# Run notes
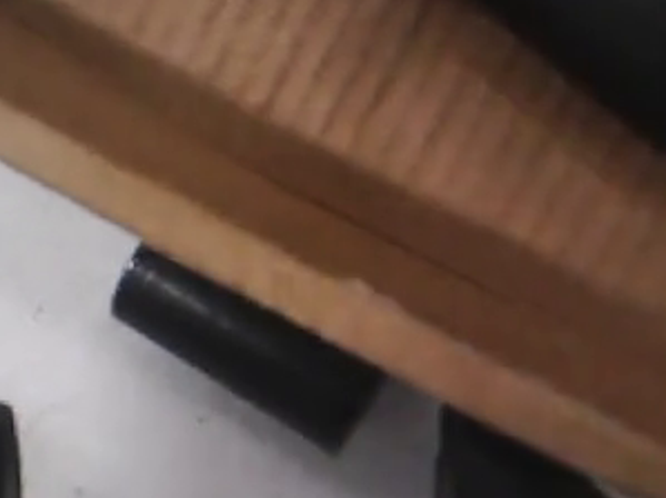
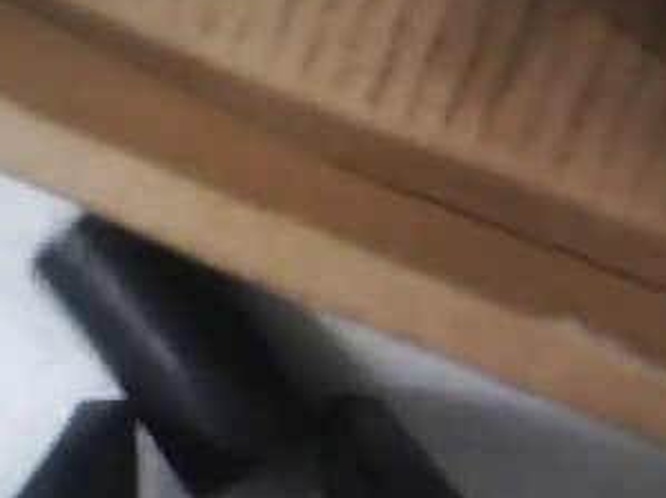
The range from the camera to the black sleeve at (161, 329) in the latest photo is 117 millimeters.
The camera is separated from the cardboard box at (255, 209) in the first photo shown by 120 millimeters.
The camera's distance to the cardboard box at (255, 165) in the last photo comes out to 100 millimeters.
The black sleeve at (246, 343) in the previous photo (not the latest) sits 132 millimeters from the camera.
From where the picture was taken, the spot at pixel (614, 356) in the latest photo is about 85 millimeters away.
